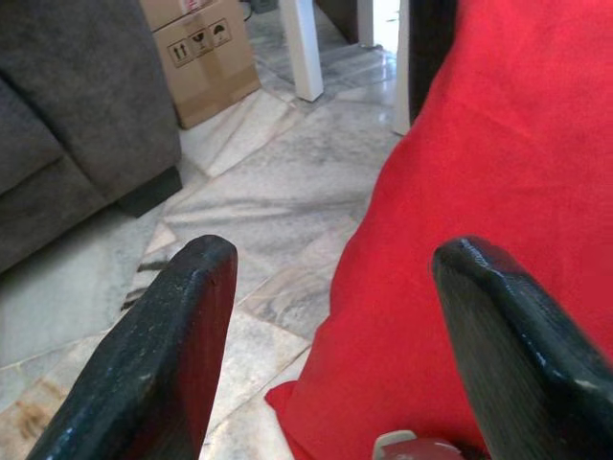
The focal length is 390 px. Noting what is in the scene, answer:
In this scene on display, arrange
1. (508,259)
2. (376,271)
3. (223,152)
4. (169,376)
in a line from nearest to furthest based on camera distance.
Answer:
(169,376), (508,259), (376,271), (223,152)

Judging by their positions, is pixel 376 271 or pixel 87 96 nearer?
pixel 376 271

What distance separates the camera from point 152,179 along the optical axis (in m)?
0.78

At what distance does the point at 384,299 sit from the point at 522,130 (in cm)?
15.2

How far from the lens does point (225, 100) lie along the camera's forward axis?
98.1 cm

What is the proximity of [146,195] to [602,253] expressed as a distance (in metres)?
0.78

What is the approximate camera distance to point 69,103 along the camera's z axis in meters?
0.59

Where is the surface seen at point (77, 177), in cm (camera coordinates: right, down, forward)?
(-40.0, -8.9, 67.4)

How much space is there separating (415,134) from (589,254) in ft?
0.43

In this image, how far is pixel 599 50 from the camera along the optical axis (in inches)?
7.97

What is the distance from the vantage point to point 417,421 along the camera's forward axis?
0.980 feet

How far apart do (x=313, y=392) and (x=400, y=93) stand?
610 millimetres

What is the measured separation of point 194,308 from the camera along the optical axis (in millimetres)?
68

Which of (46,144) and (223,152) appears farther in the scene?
(223,152)

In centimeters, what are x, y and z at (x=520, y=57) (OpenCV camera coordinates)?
(12.5, -10.0, 22.3)

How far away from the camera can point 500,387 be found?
69mm

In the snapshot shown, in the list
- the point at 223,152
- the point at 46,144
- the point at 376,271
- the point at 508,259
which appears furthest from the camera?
the point at 223,152

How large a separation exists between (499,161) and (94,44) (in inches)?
23.41

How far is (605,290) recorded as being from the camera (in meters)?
0.20

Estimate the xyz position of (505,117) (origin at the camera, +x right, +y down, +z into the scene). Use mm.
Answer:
(118, -66, 227)

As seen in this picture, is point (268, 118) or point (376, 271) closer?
point (376, 271)

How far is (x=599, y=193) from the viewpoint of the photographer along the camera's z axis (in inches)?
7.86

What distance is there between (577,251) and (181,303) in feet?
0.72
